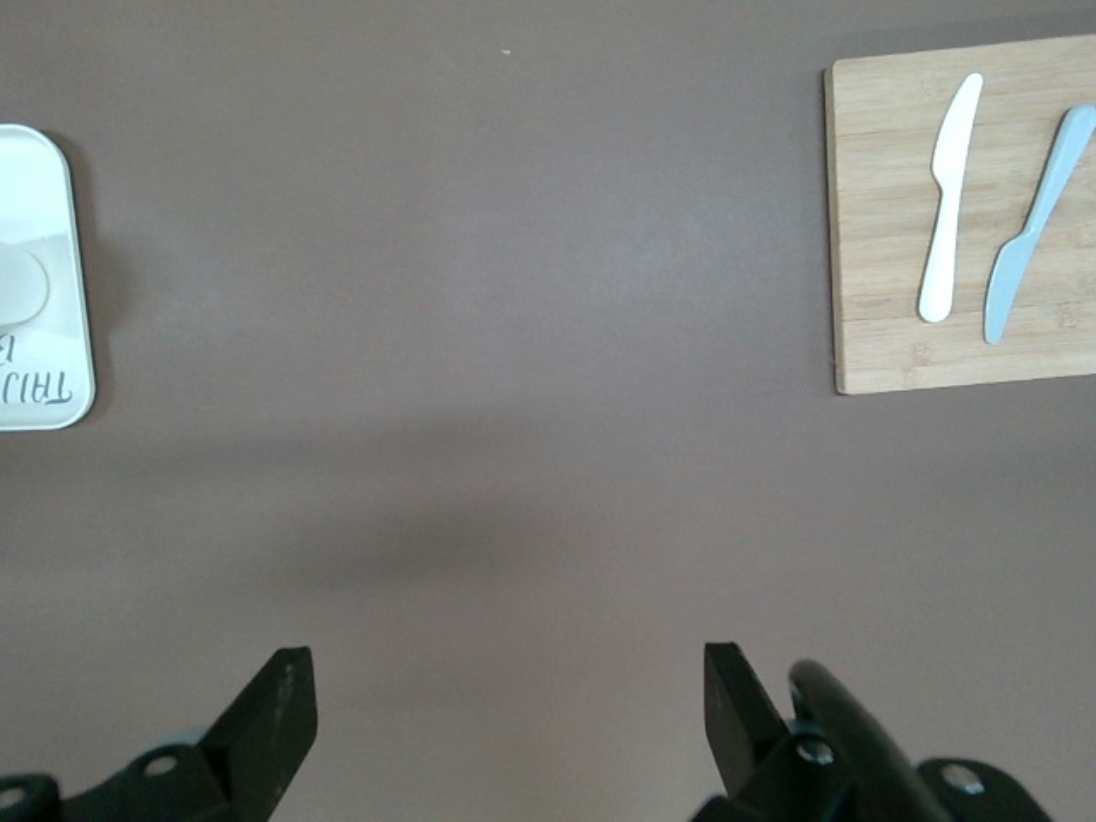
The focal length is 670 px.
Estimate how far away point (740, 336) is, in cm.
50.2
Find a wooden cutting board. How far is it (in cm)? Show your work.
Location: (887, 103)
Edge pixels: (960, 49), (971, 383)
Apparent span = sqrt((971 - 960)^2 + (383 - 49)^2) = 334 px
True span: about 23.7 cm
Depth = focal length * true span / apparent span = 670 * 23.7 / 334 = 47.5 cm
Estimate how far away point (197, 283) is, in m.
0.49
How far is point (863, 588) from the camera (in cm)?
52.7
